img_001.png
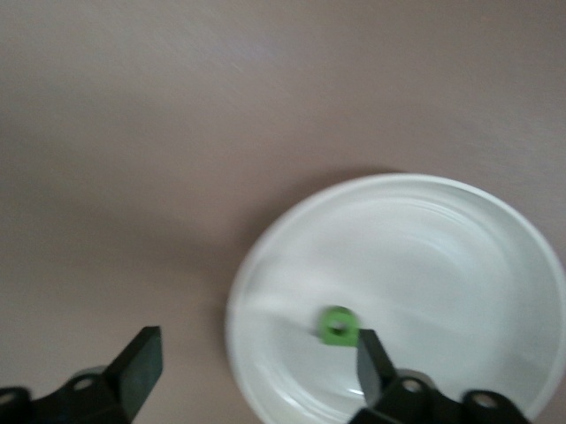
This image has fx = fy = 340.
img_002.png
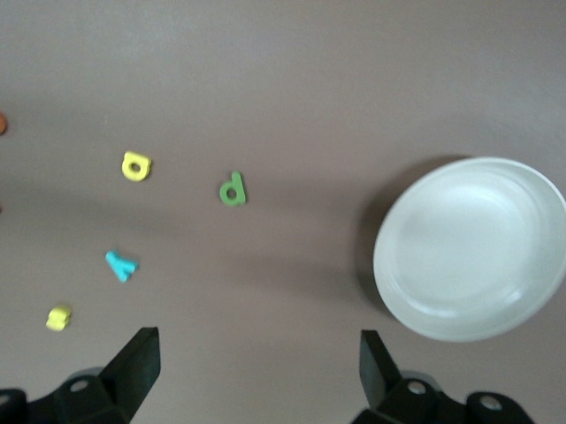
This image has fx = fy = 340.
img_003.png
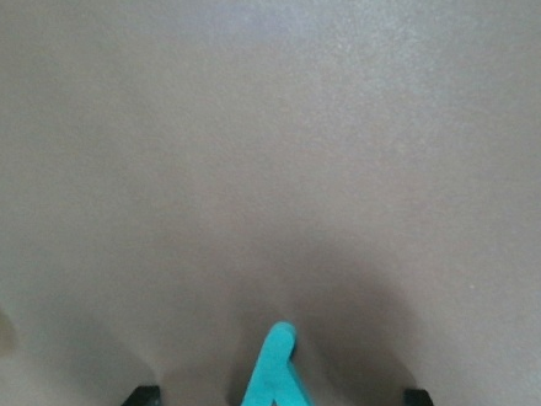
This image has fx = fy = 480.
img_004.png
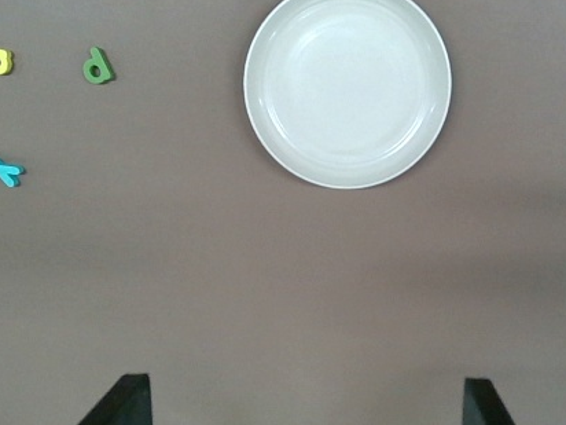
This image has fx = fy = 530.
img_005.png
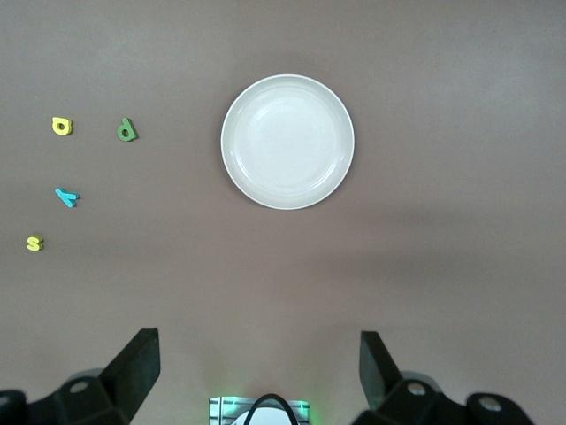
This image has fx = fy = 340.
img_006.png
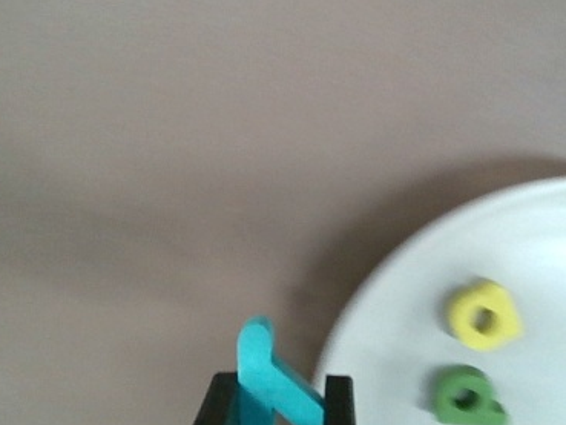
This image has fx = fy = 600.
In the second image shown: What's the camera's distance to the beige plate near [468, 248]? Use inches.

About 14.2 inches

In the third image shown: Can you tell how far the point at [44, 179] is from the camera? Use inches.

About 6.0 inches

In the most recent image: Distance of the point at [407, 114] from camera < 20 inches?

Yes

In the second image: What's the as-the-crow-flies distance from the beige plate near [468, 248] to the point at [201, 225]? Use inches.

About 11.2 inches

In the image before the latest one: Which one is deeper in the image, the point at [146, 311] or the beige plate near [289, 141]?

The point at [146, 311]

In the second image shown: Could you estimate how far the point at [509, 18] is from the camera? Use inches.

About 12.0 inches

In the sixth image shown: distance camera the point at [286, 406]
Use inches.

About 5.9 inches

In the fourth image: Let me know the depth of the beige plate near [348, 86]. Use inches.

About 20.5 inches

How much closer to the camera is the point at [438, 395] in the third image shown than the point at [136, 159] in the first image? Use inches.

2.8 inches

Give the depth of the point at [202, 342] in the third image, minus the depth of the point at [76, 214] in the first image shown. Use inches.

-2.9 inches

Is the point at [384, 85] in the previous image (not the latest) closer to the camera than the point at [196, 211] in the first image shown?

No

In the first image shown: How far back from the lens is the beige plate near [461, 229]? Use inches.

About 8.0 inches

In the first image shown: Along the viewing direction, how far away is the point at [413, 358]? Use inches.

About 8.9 inches

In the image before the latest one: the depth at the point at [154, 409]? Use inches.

About 26.3 inches

